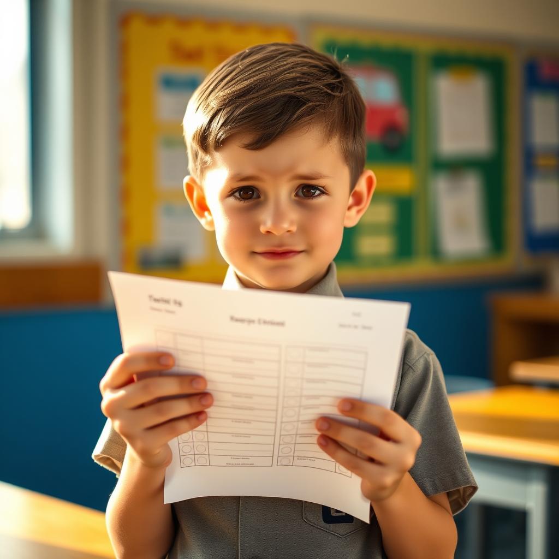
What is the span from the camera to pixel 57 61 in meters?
2.95

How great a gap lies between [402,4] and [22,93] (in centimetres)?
176

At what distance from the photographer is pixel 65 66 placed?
9.58 ft

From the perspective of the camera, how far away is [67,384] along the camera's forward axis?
2.84 meters

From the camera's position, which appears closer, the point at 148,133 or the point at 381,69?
the point at 148,133

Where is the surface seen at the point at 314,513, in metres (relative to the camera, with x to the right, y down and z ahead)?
(0.04, 0.24, 0.91)

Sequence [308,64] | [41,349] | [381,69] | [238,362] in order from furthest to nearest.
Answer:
[381,69] > [41,349] > [308,64] > [238,362]

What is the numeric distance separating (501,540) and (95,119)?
6.13 feet

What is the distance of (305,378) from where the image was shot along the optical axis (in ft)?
2.56

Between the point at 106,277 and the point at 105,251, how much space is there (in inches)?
3.9

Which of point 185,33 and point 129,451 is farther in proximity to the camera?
point 185,33

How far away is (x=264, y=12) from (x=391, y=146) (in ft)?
2.78

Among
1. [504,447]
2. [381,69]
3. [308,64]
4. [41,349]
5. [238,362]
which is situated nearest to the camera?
[238,362]

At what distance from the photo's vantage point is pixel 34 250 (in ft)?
9.52

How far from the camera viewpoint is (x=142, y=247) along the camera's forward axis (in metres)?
3.11

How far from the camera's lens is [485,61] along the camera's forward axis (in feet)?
13.6

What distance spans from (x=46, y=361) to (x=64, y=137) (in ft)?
2.47

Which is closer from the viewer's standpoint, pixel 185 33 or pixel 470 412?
pixel 470 412

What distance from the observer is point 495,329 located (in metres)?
4.03

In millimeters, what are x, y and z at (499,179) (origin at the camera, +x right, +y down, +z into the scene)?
(1082, -492, 4262)

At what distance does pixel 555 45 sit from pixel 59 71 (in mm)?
2640

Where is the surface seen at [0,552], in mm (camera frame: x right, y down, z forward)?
(-337, 330, 1048)

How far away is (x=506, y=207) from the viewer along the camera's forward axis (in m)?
4.29
